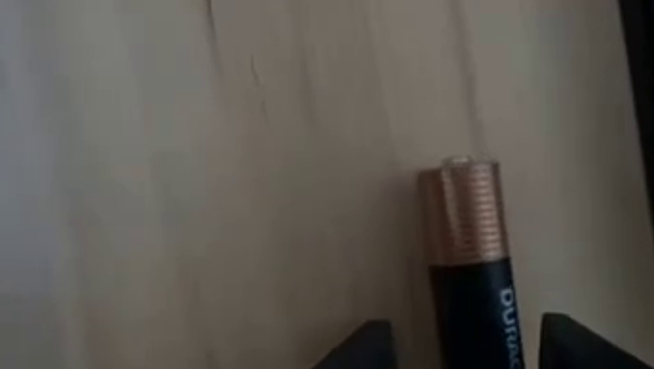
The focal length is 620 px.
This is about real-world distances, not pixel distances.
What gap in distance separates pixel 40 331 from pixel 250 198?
3.8 cm

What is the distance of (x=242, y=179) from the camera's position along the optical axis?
0.348 ft

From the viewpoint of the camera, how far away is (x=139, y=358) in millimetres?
102

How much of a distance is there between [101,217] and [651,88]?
102mm

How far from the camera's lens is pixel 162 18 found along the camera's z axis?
10.6 cm

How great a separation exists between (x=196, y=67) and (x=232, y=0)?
1.3cm

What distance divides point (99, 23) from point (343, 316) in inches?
2.43

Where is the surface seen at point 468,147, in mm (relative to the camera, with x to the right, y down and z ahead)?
(26, -7, 112)

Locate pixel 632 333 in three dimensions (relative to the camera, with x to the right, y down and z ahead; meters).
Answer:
(0.060, 0.029, 0.114)

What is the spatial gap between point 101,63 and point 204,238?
0.105 feet

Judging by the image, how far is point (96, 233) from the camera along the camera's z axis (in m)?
0.102

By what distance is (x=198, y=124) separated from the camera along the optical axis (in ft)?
0.347

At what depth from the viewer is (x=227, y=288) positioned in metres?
0.104

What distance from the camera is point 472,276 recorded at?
0.317ft

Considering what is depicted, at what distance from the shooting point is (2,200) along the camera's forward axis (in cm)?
10.1

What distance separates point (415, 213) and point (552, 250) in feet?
0.091

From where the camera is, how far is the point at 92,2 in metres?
0.105

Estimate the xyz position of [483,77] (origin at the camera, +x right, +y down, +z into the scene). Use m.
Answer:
(0.029, -0.020, 0.113)
